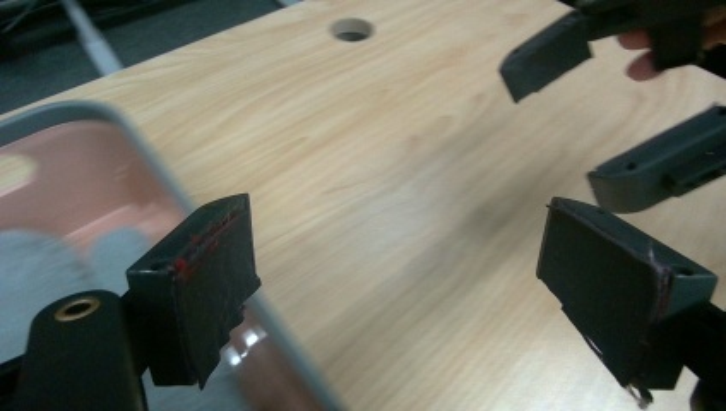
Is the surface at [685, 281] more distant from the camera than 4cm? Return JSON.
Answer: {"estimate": true}
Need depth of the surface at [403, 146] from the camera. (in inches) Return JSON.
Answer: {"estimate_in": 12.6}
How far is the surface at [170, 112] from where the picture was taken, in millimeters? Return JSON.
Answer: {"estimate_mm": 337}
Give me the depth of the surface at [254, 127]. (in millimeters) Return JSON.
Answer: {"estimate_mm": 329}
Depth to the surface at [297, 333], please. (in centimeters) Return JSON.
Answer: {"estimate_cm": 22.7}
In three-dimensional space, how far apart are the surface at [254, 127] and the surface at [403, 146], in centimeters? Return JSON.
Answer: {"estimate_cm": 13.2}
